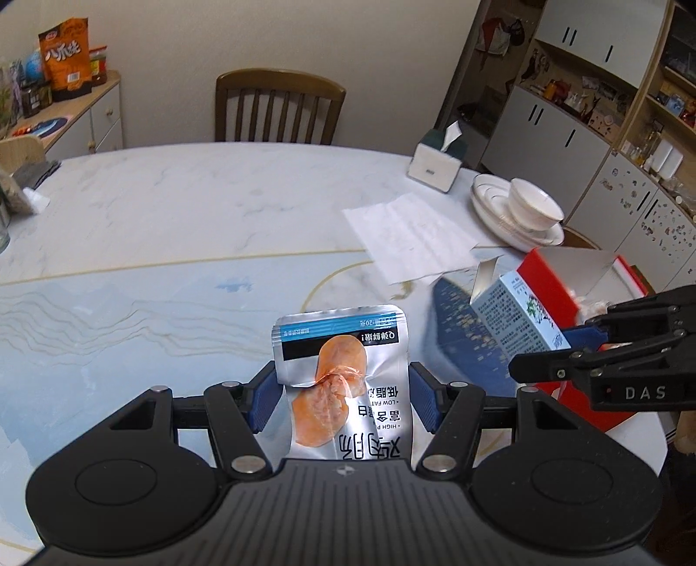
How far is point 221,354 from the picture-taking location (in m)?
0.25

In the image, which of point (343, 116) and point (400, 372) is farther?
point (343, 116)

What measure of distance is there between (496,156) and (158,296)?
267.8 cm

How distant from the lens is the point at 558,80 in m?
1.72

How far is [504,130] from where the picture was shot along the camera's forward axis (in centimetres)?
213.2

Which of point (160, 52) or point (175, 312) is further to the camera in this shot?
point (160, 52)

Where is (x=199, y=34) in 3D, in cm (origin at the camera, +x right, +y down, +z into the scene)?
(-45.3, -79.0, 68.0)

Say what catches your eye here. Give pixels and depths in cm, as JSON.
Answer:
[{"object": "red box", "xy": [561, 288], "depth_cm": 26.4}, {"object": "marble-pattern table", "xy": [174, 227], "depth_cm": 33.4}, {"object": "silver snack pouch", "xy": [344, 370], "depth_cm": 12.7}]

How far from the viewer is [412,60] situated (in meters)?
1.03

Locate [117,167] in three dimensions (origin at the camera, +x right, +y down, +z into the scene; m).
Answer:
(-0.357, -0.192, 0.385)

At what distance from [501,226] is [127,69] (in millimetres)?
1113

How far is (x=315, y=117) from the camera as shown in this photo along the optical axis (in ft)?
3.46

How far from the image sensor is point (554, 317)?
27.5cm

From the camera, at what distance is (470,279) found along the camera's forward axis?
39.8 centimetres

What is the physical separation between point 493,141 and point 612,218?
1.21 metres

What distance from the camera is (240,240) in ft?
1.14

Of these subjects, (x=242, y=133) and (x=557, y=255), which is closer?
(x=557, y=255)
